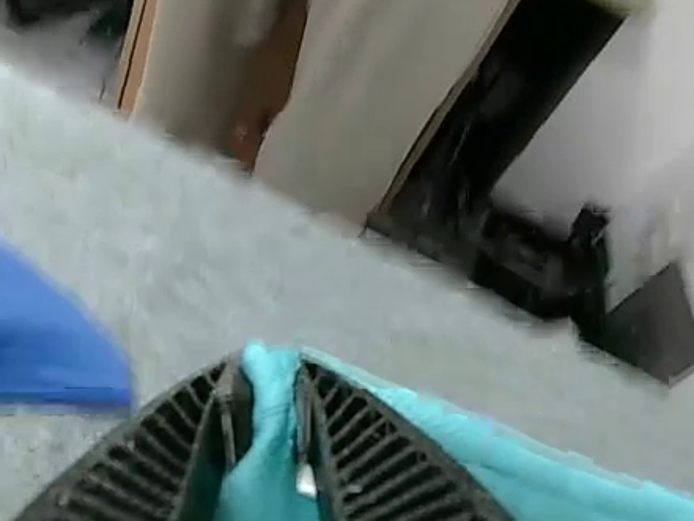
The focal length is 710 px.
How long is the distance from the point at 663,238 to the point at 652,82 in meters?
0.235

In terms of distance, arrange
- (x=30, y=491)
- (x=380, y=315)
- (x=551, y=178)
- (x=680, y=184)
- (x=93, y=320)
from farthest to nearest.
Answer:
(x=551, y=178) > (x=680, y=184) > (x=380, y=315) > (x=93, y=320) > (x=30, y=491)

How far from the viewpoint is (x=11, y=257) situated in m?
0.346

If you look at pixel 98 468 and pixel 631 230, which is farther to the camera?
pixel 631 230

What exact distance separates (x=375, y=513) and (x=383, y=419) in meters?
0.019

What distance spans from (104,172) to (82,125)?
48 mm

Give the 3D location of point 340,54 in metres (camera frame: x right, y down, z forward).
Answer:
(-0.006, -0.189, 0.655)

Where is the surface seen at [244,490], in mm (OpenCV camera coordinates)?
(-18, 40, 123)

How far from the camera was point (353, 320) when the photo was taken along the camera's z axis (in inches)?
17.69

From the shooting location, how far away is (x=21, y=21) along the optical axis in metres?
1.539

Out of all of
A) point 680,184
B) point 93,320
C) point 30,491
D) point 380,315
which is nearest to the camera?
point 30,491

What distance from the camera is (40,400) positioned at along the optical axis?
1.072 feet

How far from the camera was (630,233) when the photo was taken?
1.182 m

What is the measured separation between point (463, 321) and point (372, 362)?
8.5 cm

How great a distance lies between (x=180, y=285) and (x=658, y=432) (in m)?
0.320

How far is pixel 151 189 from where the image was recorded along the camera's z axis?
46.3 centimetres

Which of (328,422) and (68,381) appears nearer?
(328,422)

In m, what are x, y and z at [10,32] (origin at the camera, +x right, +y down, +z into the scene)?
(-0.726, -0.493, 1.502)

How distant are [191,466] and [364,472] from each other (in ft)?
0.078

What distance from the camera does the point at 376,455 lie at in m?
0.101

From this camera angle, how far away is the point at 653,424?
48.5 centimetres

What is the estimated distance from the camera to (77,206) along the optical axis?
0.428 meters
